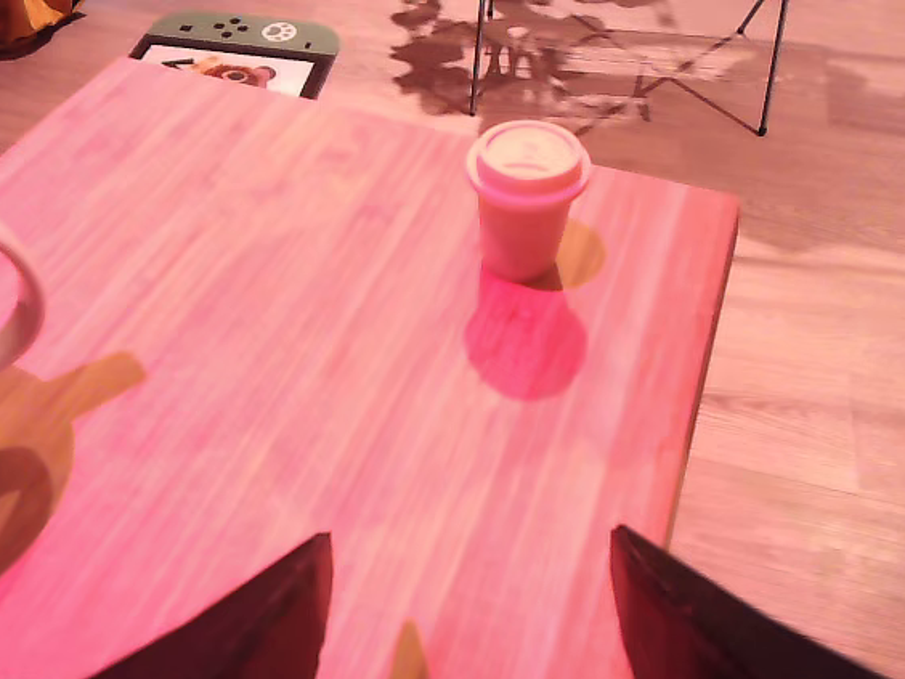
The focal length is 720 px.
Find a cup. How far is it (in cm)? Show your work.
Pixel: (528, 167)
Edges: (487, 268), (546, 122)
Apparent span = sqrt((546 - 487)**2 + (268 - 122)**2) = 157 px
Real span ~ 4.8 cm
Depth = focal length * real span / apparent span = 720 * 4.8 / 157 = 22.0 cm
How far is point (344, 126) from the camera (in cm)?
28.8
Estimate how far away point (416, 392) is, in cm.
21.1
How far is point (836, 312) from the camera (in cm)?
122.3
